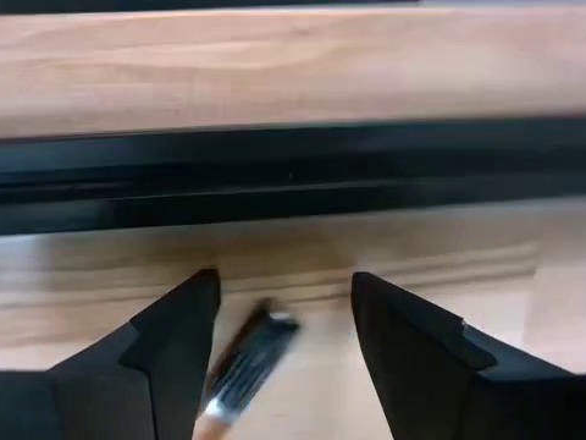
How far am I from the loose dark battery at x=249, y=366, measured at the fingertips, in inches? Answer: 0.9 inches.
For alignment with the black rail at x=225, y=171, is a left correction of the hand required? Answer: Yes.
